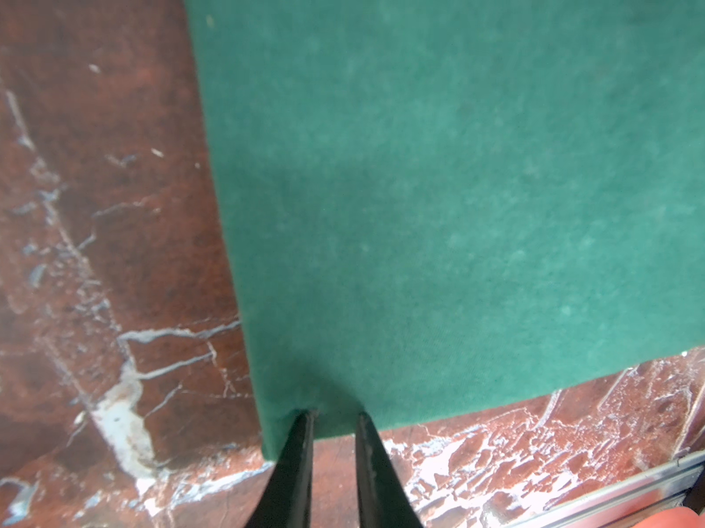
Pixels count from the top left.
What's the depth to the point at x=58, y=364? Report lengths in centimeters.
In camera coordinates, the point at x=58, y=364 has a depth of 6.7cm.

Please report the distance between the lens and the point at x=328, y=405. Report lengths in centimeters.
The range from the camera to the point at x=328, y=405 is 9.6cm.

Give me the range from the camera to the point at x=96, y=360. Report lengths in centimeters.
From the lens, the point at x=96, y=360 is about 6.9cm away.

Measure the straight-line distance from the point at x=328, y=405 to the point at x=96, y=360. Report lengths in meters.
The direct distance between the point at x=328, y=405 and the point at x=96, y=360 works out to 0.065m.

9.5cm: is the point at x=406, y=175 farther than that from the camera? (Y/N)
N

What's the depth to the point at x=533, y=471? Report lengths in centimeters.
Looking through the camera, the point at x=533, y=471 is about 16.4cm away.

